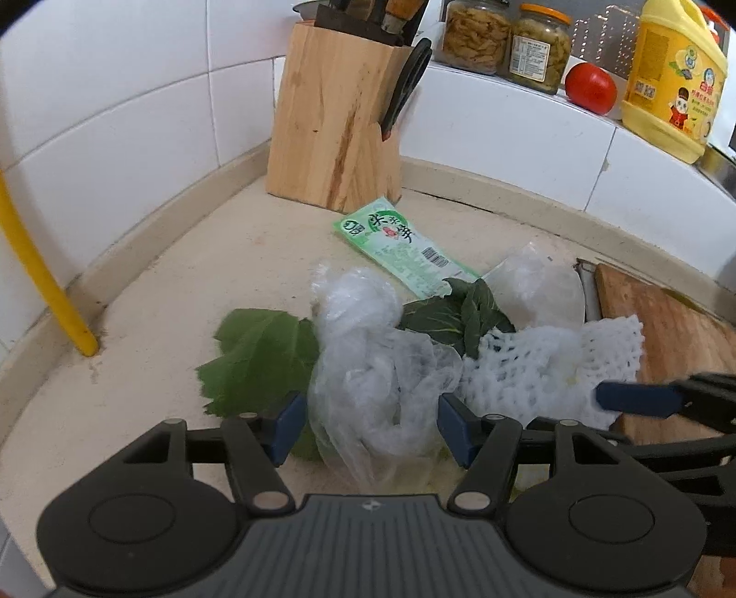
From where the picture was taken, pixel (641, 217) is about 33 centimeters away.
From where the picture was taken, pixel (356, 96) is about 28 centimeters away.
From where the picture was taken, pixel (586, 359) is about 23 centimeters away.
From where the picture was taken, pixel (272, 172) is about 38 centimeters away.
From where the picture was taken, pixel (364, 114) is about 29 centimeters away.
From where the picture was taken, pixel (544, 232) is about 39 centimeters away.
